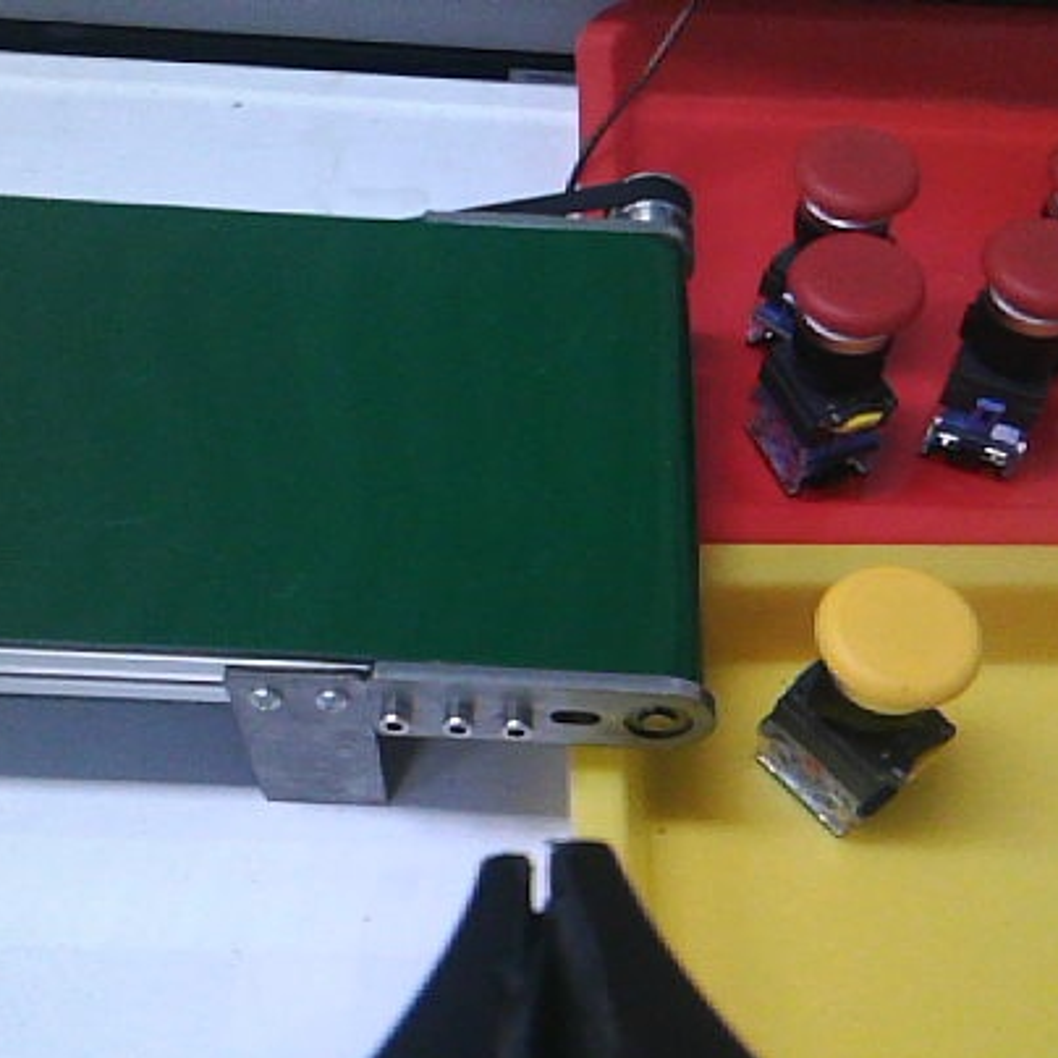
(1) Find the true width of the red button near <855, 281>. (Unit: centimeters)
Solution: 4 cm
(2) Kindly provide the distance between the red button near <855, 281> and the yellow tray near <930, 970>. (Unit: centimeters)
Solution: 18 cm
